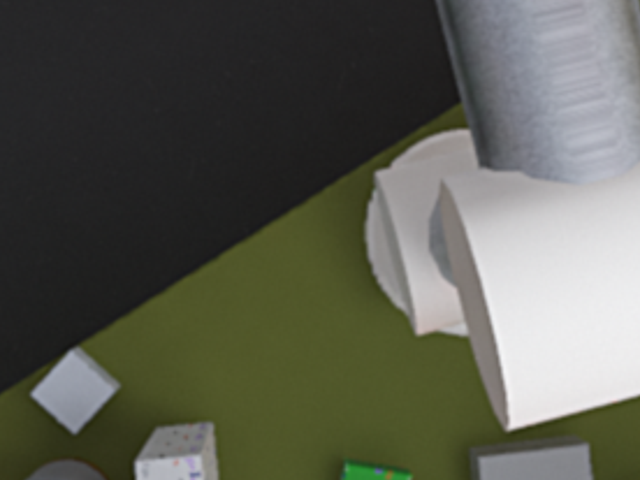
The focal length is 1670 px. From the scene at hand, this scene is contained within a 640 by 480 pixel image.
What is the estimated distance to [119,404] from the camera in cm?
108.5

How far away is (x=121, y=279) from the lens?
1.722m

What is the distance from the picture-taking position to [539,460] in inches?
40.95

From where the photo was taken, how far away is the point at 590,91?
0.608 m

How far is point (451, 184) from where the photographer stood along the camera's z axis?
2.051ft

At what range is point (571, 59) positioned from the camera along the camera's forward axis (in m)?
0.609

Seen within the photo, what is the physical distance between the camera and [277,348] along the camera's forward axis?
3.569 feet

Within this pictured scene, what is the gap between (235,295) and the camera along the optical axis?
1.087 m
